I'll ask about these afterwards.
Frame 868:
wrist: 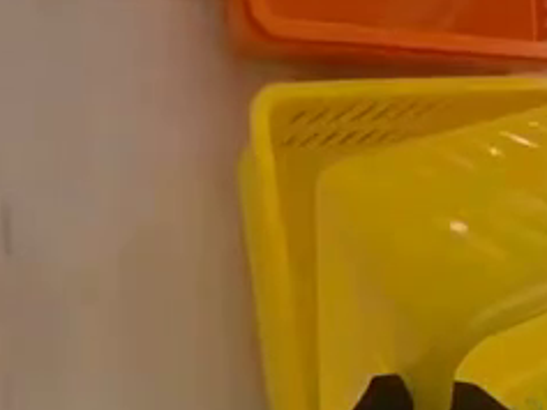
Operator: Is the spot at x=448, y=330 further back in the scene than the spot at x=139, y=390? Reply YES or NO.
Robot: NO
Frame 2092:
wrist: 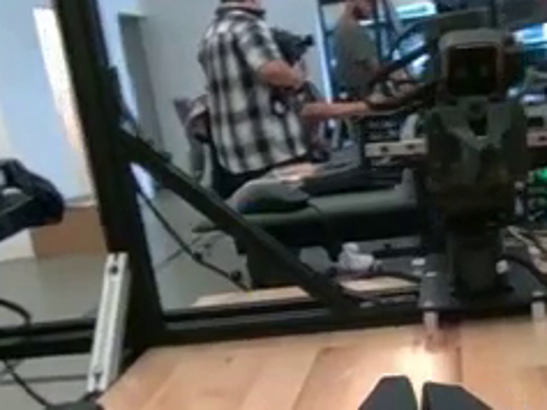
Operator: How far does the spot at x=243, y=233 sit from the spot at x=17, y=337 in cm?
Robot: 29 centimeters
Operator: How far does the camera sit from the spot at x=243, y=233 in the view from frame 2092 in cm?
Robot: 81 centimeters
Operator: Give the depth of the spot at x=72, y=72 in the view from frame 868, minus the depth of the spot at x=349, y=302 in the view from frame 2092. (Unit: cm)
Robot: -53 centimeters
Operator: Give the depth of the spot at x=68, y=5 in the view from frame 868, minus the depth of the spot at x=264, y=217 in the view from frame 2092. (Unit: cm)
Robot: -91 centimeters
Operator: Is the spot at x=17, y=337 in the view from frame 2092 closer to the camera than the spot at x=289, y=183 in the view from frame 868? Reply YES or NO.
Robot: NO
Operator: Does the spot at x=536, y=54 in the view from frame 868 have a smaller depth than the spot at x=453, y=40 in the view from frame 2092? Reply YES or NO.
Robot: YES
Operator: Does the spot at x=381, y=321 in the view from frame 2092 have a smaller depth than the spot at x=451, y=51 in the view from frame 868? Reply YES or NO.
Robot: NO
